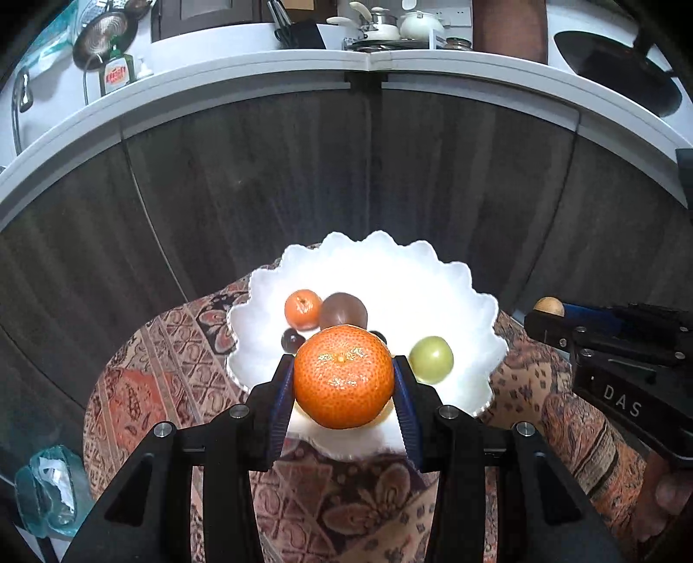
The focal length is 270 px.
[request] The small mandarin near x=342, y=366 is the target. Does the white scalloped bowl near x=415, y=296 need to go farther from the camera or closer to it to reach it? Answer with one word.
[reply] closer
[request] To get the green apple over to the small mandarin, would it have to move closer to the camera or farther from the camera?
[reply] closer
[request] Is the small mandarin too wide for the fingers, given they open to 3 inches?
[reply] no
